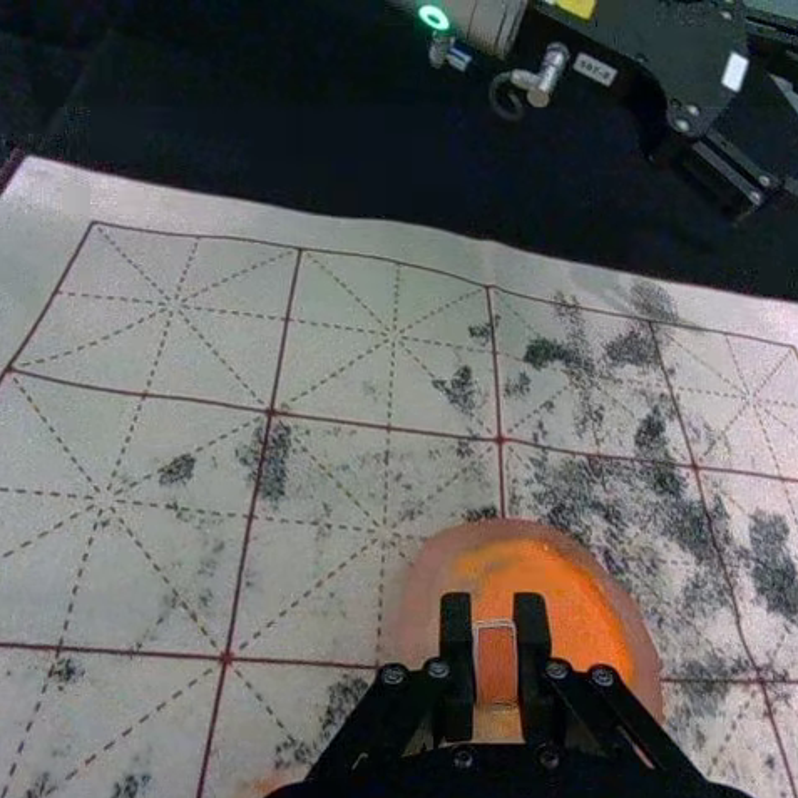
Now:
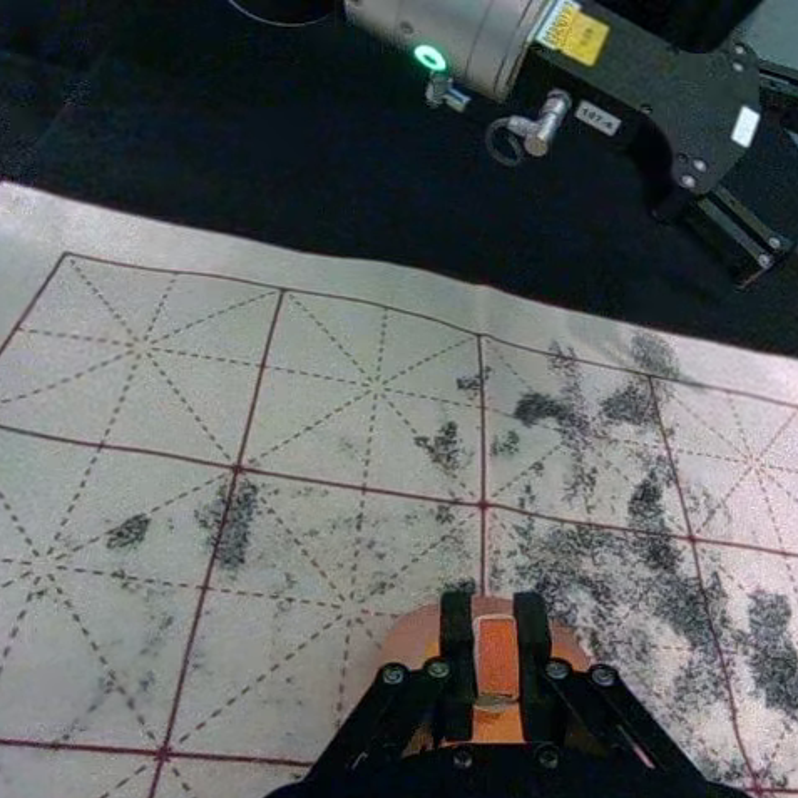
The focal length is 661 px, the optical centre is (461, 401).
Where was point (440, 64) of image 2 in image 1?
[443, 23]
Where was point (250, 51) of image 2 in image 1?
[249, 23]
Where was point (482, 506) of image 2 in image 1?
[499, 440]
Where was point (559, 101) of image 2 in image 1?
[558, 54]
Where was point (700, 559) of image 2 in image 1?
[703, 485]
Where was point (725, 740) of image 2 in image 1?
[730, 640]
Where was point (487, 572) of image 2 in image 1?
[507, 499]
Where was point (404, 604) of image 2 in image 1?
[431, 529]
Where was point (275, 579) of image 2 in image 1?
[313, 508]
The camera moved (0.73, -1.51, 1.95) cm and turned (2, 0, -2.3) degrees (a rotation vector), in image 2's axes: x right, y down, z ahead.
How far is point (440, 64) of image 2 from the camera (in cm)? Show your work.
Match in image 1: (443, 23)
Lens distortion: small
With the camera's turn undone = (443, 23) rotated by (-2, 0, 2.3) degrees = (458, 53)
Shift in x = 458 - 440 = 18 px
Pixels from centre = 458 - 461 = -3 px
Depth = (focal length × move right - pixels from centre × move ahead) / shift = (661 × 0.73 - (-3) × 1.95) / 18 = (482.53 - (-5.85)) / 18 = 488.38 / 18 = 27.1 cm
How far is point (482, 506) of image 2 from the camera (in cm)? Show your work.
Match in image 1: (499, 440)
Lens distortion: small
With the camera's turn undone = (499, 440) rotated by (-2, 0, 2.3) degrees = (497, 465)
Shift in y = 465 - 506 = -41 px
Pixels from centre = 465 - 401 = 64 px
Depth = (focal length × move down - pixels from centre × move ahead) / shift = (661 × (-1.51) - 64 × 1.95) / (-41) = (-998.11 - 124.8) / (-41) = -1122.91 / (-41) = 27.4 cm
